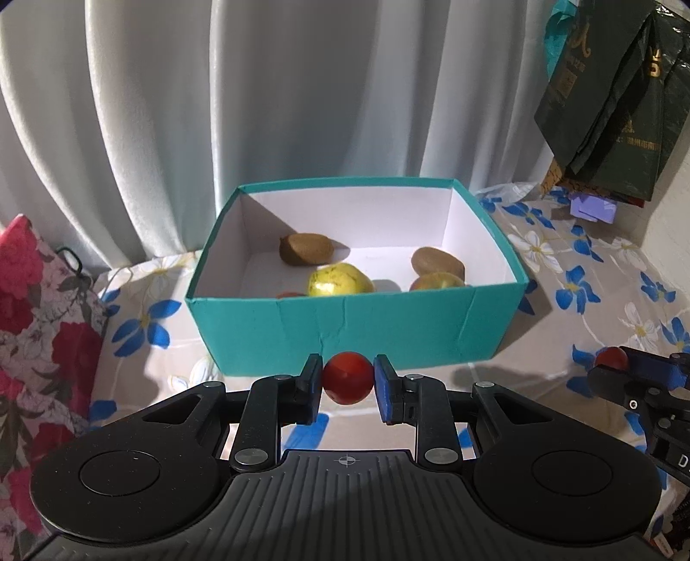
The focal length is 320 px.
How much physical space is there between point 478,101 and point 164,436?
1.902 ft

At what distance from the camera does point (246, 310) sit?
0.236 m

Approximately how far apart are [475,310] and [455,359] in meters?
0.073

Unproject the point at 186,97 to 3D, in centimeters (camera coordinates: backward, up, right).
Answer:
(-31.5, 23.1, -19.6)

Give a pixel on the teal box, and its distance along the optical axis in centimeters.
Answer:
[345,328], 25.6 centimeters

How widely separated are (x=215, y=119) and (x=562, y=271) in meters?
0.530

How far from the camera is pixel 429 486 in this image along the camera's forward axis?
5.2 cm

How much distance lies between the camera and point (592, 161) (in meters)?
0.350

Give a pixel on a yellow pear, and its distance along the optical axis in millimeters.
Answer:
(340,281), 319 millimeters

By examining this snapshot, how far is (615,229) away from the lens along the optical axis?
1.656ft

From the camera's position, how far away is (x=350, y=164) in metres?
0.488

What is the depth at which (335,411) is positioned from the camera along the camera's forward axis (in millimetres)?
278

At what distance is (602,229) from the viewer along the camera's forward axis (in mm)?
511

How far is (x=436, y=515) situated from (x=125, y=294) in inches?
19.04

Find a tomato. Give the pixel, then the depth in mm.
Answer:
[347, 378], 135 mm

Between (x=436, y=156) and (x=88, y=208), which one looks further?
(x=436, y=156)

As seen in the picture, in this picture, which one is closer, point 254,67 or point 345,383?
point 345,383

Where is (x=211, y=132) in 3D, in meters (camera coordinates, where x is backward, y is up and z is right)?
(-0.343, 0.189, -0.165)

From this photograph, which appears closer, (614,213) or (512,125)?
(614,213)

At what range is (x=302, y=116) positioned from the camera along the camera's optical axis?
0.399 metres

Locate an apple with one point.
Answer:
(437, 283)
